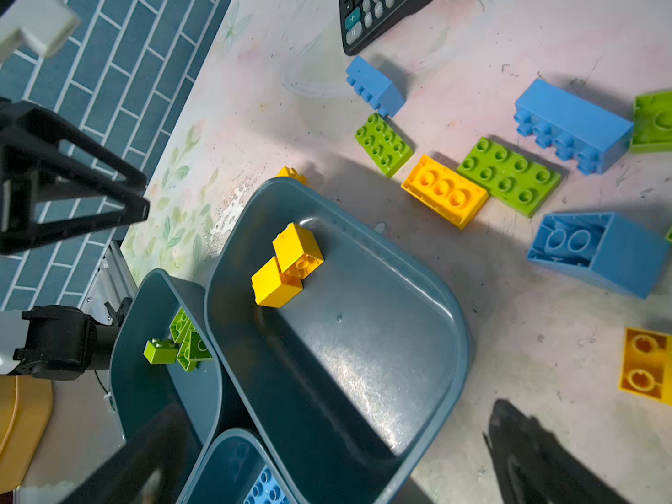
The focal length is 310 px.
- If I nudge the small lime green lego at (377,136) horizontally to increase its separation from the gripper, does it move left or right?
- right
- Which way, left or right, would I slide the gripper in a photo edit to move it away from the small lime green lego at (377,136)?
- left
